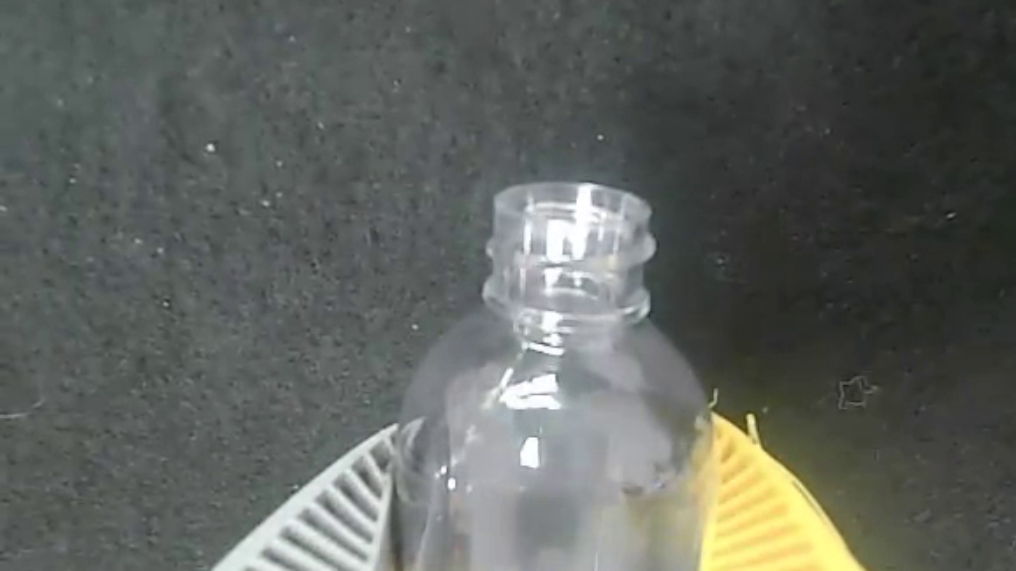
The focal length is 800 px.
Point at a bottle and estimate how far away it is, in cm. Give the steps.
Pixel: (556, 475)
Endpoints: (396, 471), (712, 471)
Apparent size = 712 - 396 = 316 px
True size ~ 4.3 cm
Depth = focal length * true size / apparent size = 800 * 4.3 / 316 = 10.9 cm
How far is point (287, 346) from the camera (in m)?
0.14
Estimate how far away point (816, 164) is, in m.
0.12
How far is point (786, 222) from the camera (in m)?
0.13
